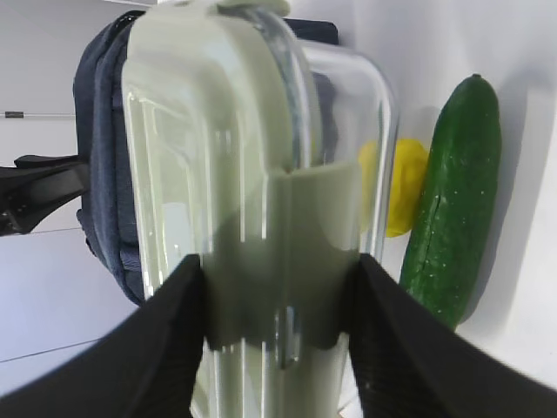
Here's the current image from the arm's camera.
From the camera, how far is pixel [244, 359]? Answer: The depth is 10.5 centimetres.
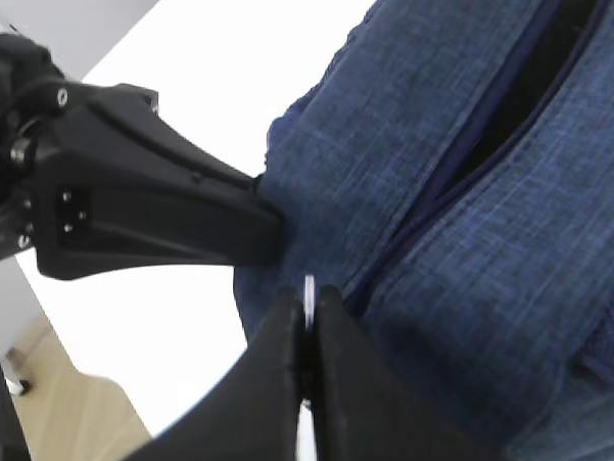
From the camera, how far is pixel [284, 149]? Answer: The depth is 15.8 centimetres.
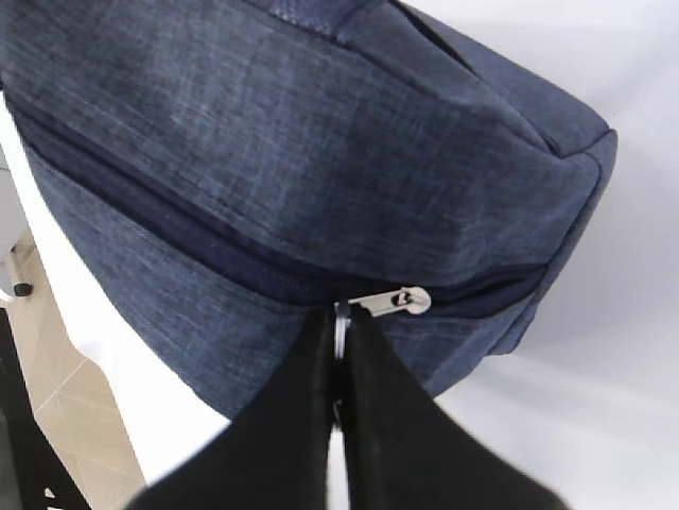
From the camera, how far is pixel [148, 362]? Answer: The depth is 42.6 centimetres.
